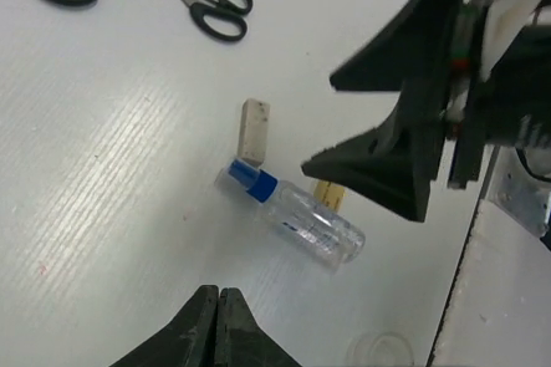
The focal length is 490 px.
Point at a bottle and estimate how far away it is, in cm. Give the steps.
Pixel: (290, 208)
Opposite edges: (280, 229), (306, 192)
Size in the image = √((306 - 280)² + (229 - 192)²) = 45 px
Actual size ≈ 3.9 cm
Depth = focal length × actual size / size in the image = 490 × 3.9 / 45 = 42.5 cm
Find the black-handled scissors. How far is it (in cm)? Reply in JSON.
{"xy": [207, 3], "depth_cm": 41.0}
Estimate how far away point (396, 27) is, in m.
0.262
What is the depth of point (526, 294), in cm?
51.4
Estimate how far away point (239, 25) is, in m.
0.421
